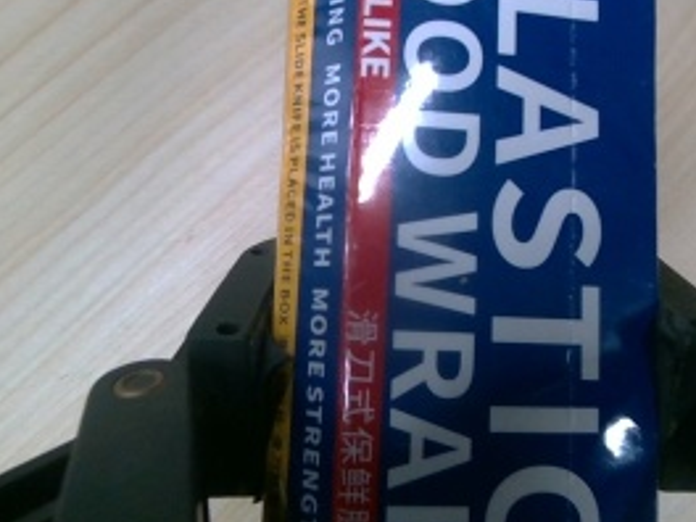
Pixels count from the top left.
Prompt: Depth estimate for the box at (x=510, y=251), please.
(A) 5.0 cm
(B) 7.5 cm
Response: B

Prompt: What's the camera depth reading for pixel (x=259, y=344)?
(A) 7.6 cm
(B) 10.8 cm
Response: A

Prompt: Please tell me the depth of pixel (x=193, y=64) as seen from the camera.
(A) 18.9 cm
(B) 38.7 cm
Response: A

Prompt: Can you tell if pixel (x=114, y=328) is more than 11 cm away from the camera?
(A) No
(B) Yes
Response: B

